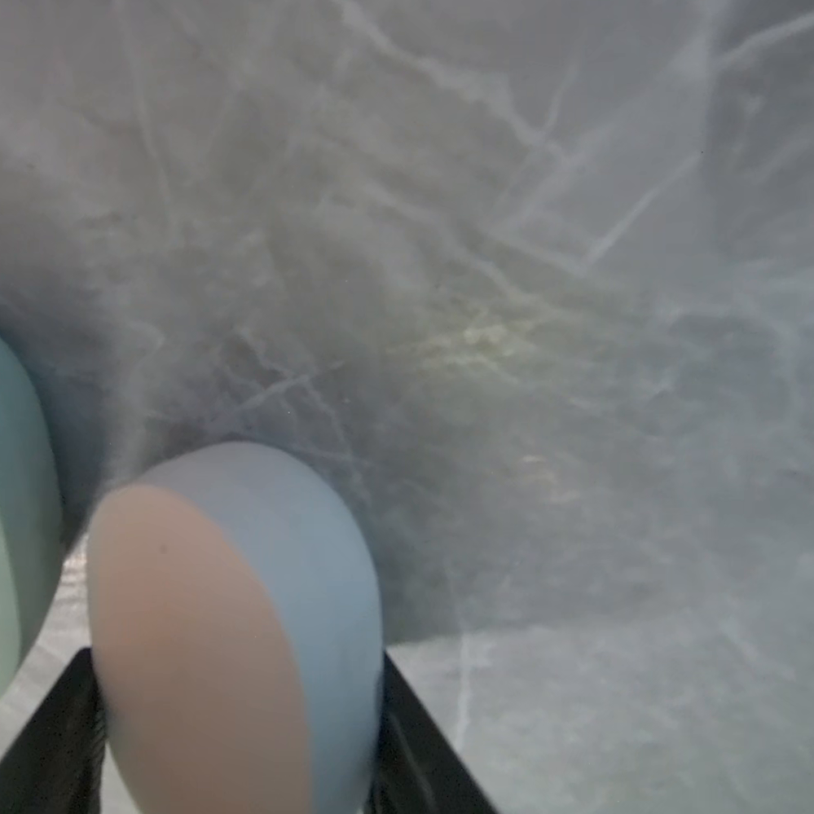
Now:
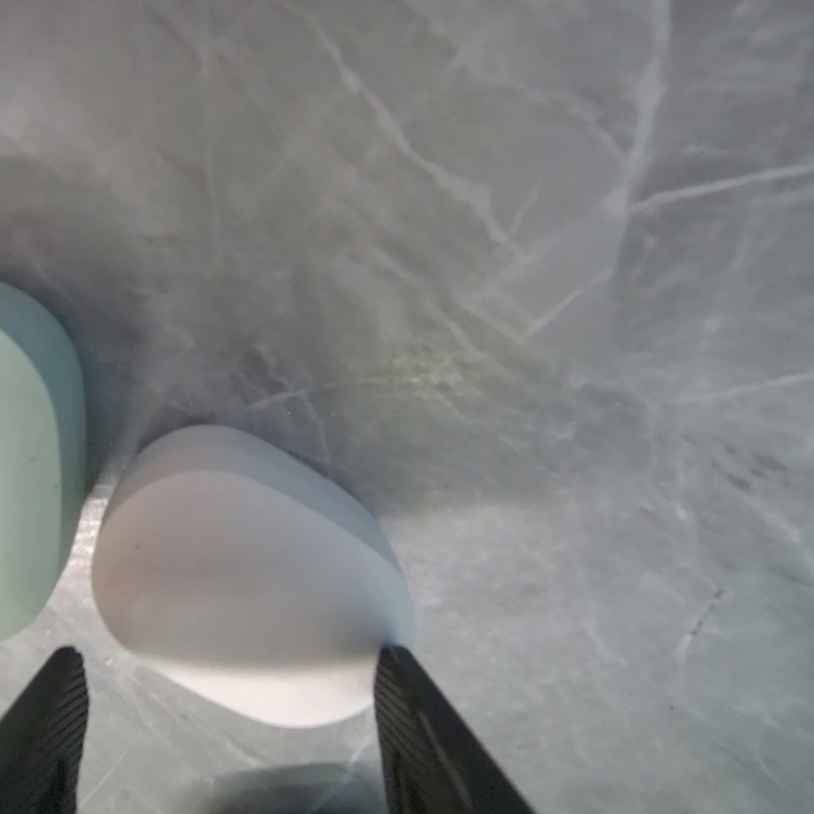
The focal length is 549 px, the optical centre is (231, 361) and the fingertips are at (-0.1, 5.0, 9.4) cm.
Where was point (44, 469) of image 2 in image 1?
out of view
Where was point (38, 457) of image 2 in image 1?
out of view
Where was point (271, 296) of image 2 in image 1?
[246, 266]
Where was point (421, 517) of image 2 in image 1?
[479, 514]
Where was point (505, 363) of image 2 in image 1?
[564, 303]
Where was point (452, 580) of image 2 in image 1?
[533, 587]
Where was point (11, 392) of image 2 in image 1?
out of view
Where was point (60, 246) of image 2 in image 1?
out of view
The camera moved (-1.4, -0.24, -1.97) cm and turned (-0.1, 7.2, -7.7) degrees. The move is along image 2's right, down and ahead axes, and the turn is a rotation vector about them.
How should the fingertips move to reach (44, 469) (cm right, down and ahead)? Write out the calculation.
In image 1: out of view, so can't triangulate
Depth ≈ 8.6 cm
Right of the camera = (x - centre x) × depth / focal length = (44 - 231) × 8.6 / 549 = -2.9 cm
Down from the camera = (y - centre y) × depth / focal length = (469 - 361) × 8.6 / 549 = 1.7 cm
Offset = (right, down, depth) - fingertips = (-2.9, 1.7, 8.6) - (-0.1, 5.0, 9.4) = (-2.8, -3.3, -0.8) cm
Between the fingers? no
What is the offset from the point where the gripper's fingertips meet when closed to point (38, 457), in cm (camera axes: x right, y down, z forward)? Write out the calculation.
In image 1: out of view, so can't triangulate
Depth ≈ 8.5 cm
Right of the camera = (x - centre x) × depth / focal length = (38 - 231) × 8.5 / 549 = -3.0 cm
Down from the camera = (y - centre y) × depth / focal length = (457 - 361) × 8.5 / 549 = 1.5 cm
Offset = (right, down, depth) - fingertips = (-3.0, 1.5, 8.5) - (-0.1, 5.0, 9.4) = (-2.9, -3.5, -0.9) cm
Between the fingers? no
